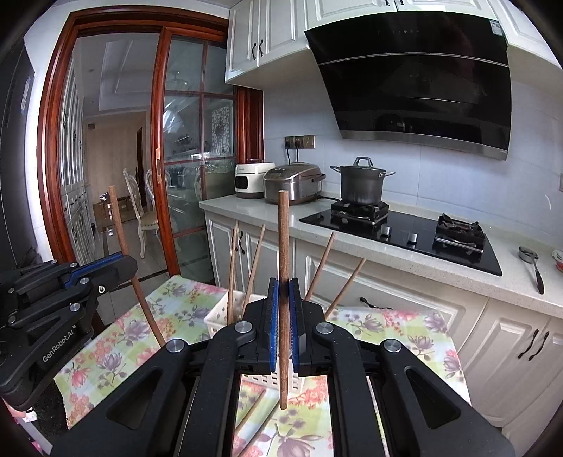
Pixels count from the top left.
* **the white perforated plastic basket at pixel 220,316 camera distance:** 30.8 cm
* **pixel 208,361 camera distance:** 6.0 cm
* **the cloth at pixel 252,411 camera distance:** 25.5 cm
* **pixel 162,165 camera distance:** 117.7 cm
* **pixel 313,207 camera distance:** 110.6 cm
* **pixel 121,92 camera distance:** 283.8 cm
